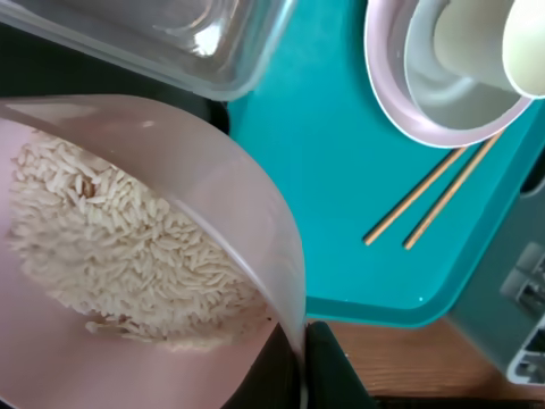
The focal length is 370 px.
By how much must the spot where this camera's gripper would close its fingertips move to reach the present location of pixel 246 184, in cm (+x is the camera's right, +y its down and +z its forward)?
(-1.3, -3.9, 0.0)

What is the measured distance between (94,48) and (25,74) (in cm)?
11.8

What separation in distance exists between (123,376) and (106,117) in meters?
0.100

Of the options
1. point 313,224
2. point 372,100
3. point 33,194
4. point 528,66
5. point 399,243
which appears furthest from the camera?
point 399,243

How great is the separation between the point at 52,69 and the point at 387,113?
0.233 metres

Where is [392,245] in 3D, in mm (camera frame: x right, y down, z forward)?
(121, 42, 363)

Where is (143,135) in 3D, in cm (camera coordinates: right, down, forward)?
(-2.8, -1.5, 8.4)

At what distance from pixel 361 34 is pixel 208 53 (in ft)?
0.380

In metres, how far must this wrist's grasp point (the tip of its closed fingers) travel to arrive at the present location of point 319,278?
0.271

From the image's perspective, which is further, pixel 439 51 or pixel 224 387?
pixel 439 51

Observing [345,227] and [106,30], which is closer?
[106,30]

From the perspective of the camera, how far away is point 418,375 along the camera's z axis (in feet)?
1.517

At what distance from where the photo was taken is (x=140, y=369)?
140 millimetres

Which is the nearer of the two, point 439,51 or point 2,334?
point 2,334

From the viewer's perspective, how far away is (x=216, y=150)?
97 mm

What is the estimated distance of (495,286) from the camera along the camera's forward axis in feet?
1.181

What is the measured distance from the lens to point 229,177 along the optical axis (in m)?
0.091

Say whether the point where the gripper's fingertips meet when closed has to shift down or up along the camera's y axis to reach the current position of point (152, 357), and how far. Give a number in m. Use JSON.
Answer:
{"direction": "down", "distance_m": 0.023}

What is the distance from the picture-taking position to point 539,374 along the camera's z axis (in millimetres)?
358

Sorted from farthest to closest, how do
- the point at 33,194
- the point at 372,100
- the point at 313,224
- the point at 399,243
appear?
the point at 399,243 → the point at 313,224 → the point at 372,100 → the point at 33,194

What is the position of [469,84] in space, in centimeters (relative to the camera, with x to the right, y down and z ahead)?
(16.7, -10.2, 29.9)

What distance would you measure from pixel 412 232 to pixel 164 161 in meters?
0.326

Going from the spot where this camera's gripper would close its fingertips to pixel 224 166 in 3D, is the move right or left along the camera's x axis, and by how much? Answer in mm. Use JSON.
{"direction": "left", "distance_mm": 19}

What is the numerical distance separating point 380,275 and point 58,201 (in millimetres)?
319

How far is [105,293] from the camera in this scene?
13.7 centimetres

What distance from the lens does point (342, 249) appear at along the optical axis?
13.86 inches

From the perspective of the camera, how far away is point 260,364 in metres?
0.069
